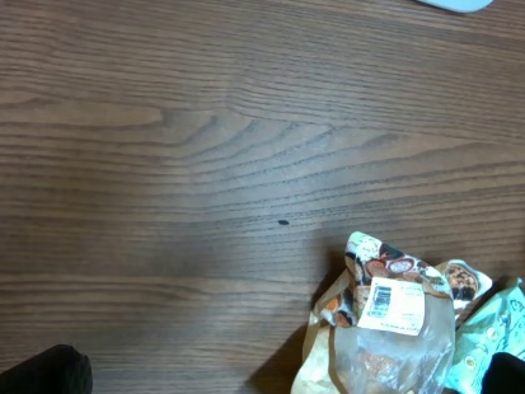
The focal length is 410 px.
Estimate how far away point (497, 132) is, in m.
0.362
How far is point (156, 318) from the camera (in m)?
0.309
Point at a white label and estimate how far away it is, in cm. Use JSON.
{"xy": [393, 312], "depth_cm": 29.3}
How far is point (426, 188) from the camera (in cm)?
35.1
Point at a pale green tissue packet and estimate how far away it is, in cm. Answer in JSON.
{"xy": [506, 327], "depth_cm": 34.8}
